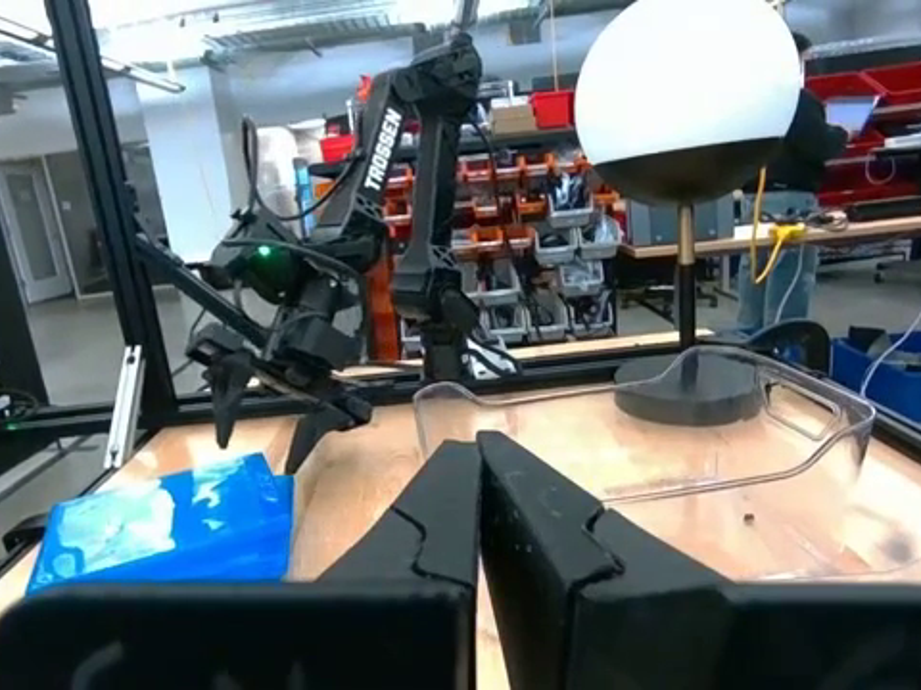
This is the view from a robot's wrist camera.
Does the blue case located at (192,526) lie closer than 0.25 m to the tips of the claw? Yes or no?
no
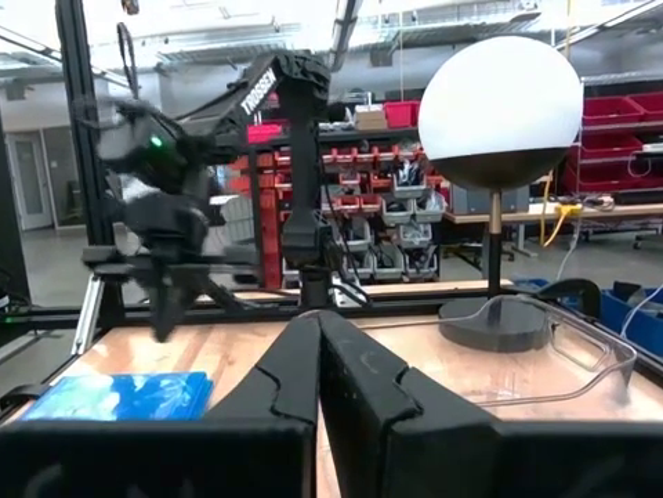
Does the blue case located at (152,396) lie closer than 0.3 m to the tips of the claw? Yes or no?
no
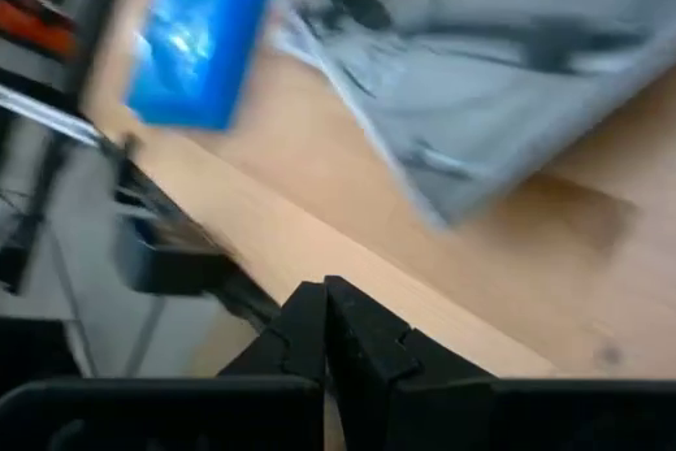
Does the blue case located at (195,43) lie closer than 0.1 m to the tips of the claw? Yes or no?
no
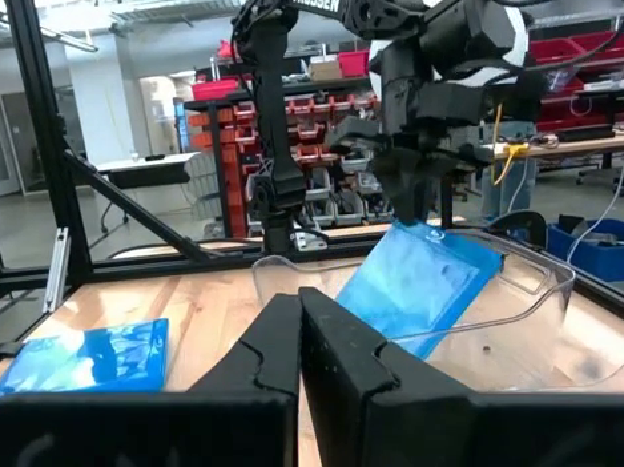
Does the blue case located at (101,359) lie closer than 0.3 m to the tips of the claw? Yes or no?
no
